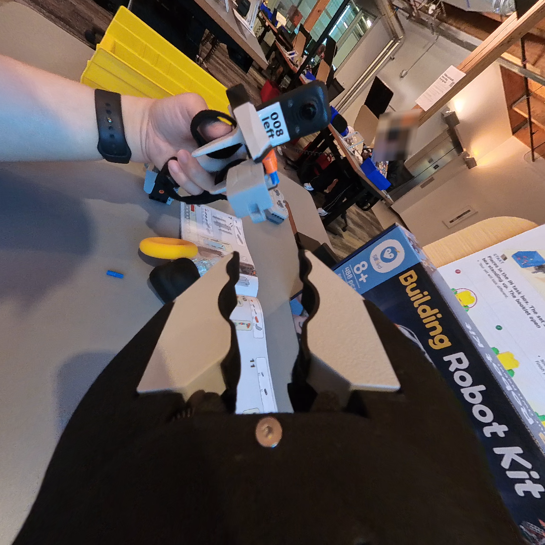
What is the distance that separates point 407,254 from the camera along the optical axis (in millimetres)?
280

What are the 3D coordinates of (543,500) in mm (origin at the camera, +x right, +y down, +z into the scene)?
(194, 163, 164)

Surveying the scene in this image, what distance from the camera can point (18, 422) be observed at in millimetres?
164

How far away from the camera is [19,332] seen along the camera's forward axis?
0.616 ft

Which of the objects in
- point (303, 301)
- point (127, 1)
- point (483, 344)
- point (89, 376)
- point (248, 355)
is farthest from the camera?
point (127, 1)

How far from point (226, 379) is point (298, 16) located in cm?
731.2

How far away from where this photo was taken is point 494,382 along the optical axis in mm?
197

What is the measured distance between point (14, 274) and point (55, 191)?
0.11 meters

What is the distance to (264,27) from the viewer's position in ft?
14.92

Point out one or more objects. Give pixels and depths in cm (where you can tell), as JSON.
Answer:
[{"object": "smooth yellow ring", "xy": [168, 247]}, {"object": "dark blue cardboard kit box", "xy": [413, 309], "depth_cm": 26.0}, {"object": "open instruction booklet", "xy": [215, 227], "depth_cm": 40.9}, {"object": "tiny blue pin", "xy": [115, 274], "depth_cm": 25.5}]

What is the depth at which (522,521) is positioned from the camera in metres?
0.17

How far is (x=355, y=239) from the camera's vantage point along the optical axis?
337.5 centimetres

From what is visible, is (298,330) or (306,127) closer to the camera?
(306,127)

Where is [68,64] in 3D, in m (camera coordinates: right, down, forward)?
(-0.347, -0.355, 0.389)

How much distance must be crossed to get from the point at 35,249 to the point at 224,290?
9.74 inches

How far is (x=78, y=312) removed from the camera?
0.22 meters

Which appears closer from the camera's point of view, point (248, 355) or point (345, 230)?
point (248, 355)

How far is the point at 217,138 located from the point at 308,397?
1.044ft
